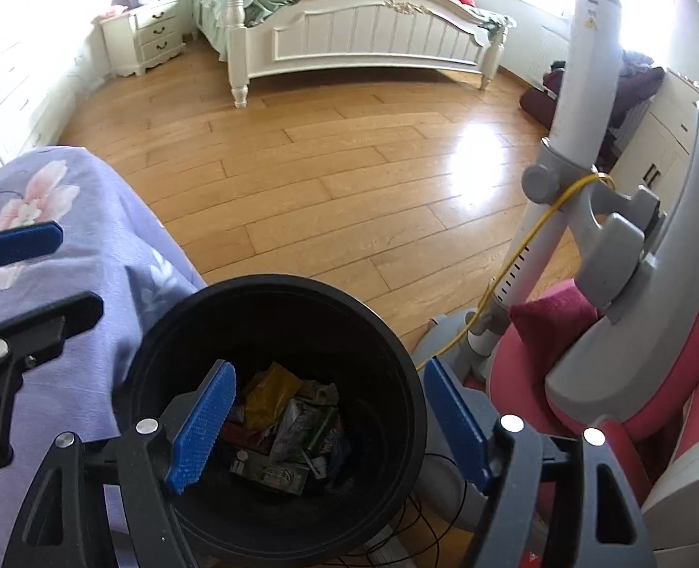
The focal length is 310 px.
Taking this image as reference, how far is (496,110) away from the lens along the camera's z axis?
171.6 cm

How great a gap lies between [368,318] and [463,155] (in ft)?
4.162

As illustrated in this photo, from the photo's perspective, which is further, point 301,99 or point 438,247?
point 301,99

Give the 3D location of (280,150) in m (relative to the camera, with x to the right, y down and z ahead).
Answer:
(-0.260, -0.517, 1.097)

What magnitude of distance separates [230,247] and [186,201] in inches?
10.94

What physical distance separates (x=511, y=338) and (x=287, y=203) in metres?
0.774

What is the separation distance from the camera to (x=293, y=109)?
1296 millimetres

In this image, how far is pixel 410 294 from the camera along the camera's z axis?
2.711 ft

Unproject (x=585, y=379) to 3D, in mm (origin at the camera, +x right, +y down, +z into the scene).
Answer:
(236, 93, 231)

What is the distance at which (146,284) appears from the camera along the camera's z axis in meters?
0.202

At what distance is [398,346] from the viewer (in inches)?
10.81

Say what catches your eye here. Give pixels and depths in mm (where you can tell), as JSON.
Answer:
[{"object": "white bed", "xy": [362, 39], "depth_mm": 1268}, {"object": "wooden floor", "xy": [336, 175], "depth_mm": 1050}, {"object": "purple flowered cloth", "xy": [77, 386], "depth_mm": 117}, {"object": "black trash bin", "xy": [280, 527]}]

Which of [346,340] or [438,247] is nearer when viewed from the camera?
[346,340]

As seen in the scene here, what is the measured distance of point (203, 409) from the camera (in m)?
0.088

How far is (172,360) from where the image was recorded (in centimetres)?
26.8

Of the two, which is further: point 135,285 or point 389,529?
point 389,529

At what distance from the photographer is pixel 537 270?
41.6cm

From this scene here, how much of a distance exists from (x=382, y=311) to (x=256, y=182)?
1.988 feet
